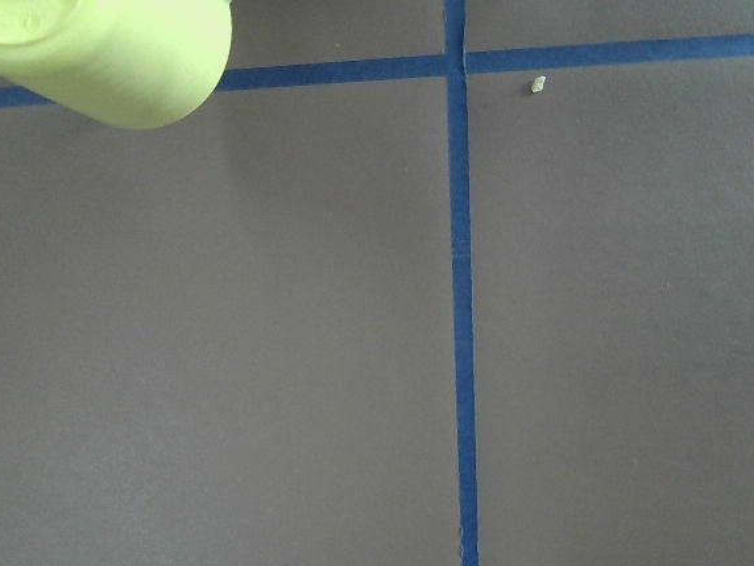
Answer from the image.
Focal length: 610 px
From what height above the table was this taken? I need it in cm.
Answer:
~31.8 cm
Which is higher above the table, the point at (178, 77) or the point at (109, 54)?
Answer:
the point at (109, 54)
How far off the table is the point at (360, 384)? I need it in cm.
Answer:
~0.0 cm
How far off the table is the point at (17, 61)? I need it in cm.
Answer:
~15.4 cm
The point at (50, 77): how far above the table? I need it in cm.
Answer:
~14.6 cm
